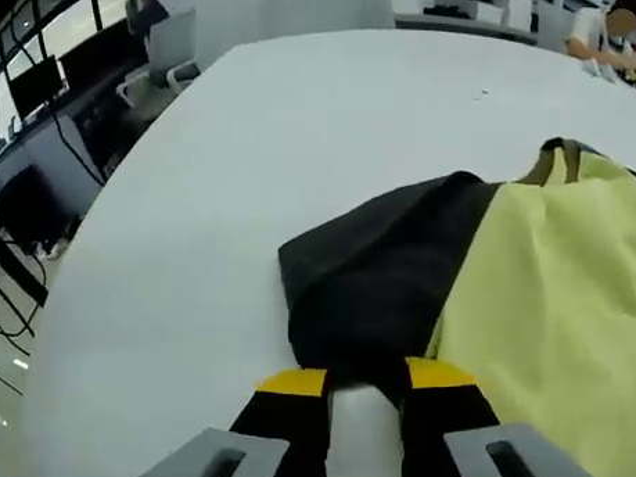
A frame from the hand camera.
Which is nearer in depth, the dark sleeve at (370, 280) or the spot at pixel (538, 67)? The dark sleeve at (370, 280) is nearer the lens.
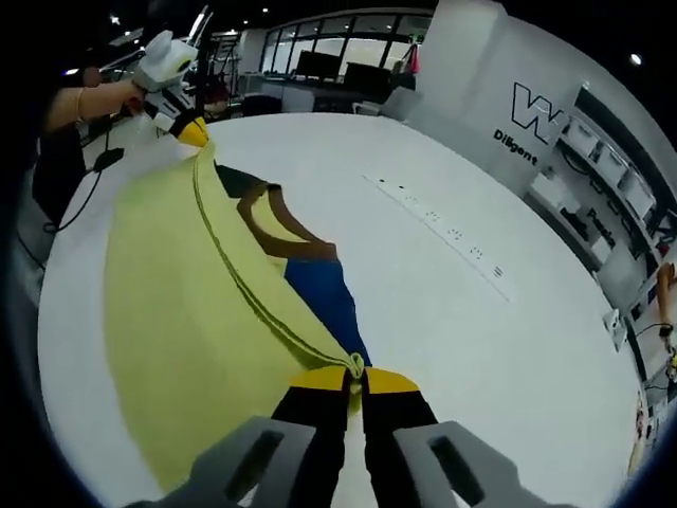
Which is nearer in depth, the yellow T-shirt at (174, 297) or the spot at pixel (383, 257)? The yellow T-shirt at (174, 297) is nearer the lens.
